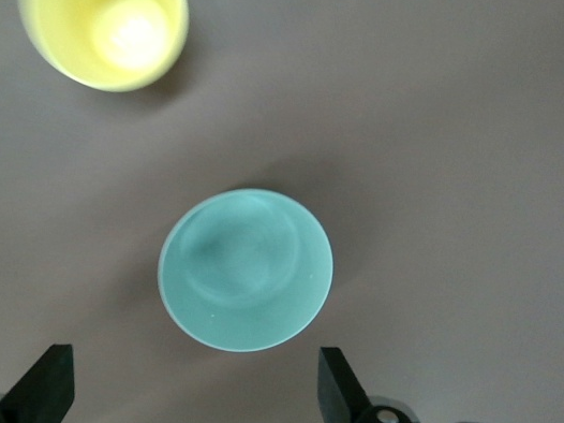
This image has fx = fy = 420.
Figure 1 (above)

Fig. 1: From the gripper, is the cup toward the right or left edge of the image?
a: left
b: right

a: left

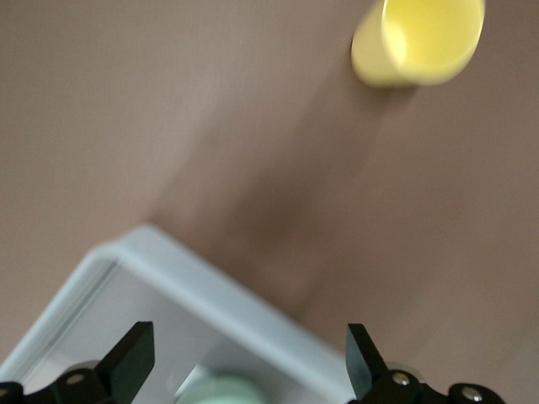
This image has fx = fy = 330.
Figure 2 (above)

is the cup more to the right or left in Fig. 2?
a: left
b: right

b: right

